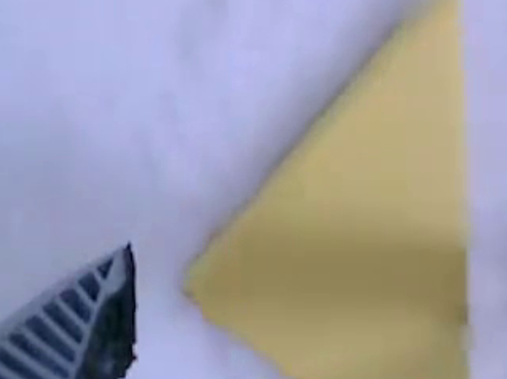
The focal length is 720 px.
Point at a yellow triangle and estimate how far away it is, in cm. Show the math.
Location: (338, 274)
Edges: (215, 238), (465, 236)
Apparent size = sqrt((465 - 215)^2 + (238 - 236)^2) = 250 px
Real size ≈ 4.5 cm
Distance from the camera = focal length * real size / apparent size = 720 * 4.5 / 250 = 13.0 cm
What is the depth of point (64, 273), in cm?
13.7
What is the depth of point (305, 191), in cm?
12.7
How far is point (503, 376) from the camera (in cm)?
13.8
